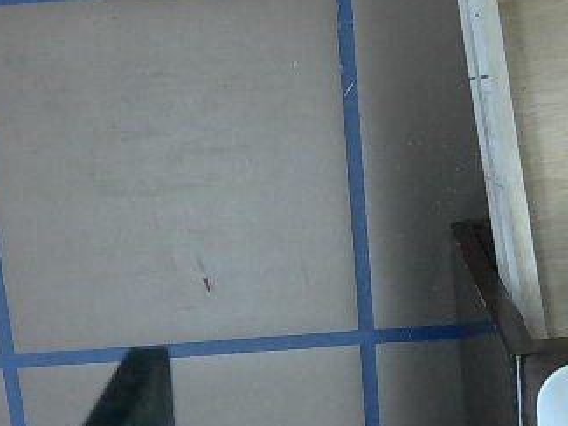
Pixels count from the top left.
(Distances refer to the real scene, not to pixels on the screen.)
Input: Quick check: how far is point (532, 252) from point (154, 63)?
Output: I'd say 10.5 in.
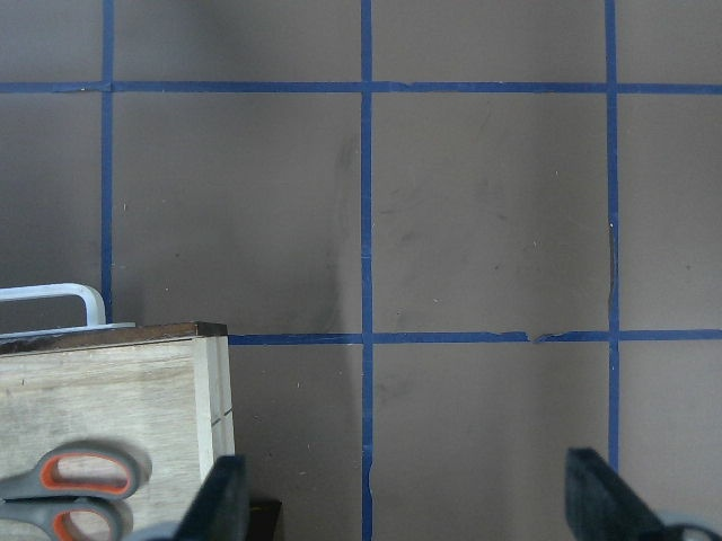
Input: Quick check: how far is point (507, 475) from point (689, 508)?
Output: I'd say 7.3 in.
